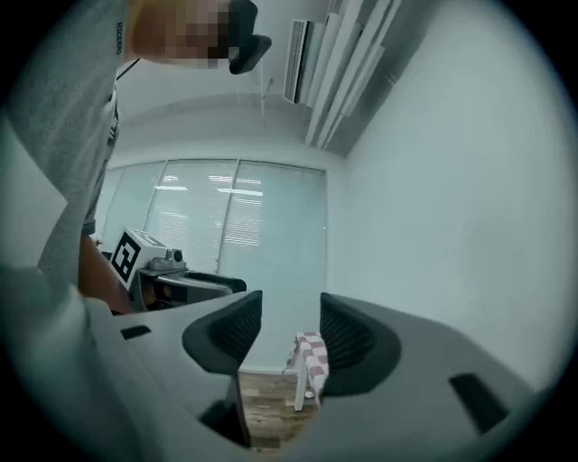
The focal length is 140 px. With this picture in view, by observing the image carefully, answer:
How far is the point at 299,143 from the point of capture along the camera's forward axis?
1.628 metres

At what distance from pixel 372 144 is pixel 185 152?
7.457 feet

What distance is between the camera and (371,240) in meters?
1.063

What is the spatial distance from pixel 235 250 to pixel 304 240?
2.296 ft

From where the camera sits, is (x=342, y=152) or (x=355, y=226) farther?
(x=342, y=152)

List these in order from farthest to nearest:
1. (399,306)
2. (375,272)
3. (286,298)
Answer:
(286,298)
(375,272)
(399,306)

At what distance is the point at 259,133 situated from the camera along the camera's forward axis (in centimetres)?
160.5

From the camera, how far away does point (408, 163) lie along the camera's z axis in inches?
27.15

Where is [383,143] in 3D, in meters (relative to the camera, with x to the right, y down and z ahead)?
(0.812, -0.751, 0.934)

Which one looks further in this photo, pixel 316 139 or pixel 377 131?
pixel 316 139

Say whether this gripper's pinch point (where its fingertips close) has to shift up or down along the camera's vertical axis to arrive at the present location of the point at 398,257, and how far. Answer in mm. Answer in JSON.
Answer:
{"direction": "down", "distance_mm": 133}

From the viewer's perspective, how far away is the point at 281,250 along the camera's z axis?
1329 millimetres

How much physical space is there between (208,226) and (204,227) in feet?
0.146

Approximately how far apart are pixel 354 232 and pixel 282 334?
1267 mm

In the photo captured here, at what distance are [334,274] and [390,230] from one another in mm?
698

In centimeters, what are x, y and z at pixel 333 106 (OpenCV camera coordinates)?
(44.3, -123.9, 107.1)

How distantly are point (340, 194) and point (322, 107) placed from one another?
0.965 meters

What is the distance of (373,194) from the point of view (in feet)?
3.583

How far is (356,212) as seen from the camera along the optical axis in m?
1.361

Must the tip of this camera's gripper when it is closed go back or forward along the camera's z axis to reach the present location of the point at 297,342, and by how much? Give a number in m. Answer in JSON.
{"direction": "forward", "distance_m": 0.577}

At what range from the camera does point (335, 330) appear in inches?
2.79

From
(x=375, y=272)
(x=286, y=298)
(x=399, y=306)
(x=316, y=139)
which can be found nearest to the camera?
(x=399, y=306)

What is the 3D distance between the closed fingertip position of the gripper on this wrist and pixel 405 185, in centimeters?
106.0

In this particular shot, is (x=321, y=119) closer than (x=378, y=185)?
No

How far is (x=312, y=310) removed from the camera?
1224 millimetres

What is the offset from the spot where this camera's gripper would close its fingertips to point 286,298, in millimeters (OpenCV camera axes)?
(-23, 611, 1126)

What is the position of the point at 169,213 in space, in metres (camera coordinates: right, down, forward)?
(-1.400, -0.186, 1.281)
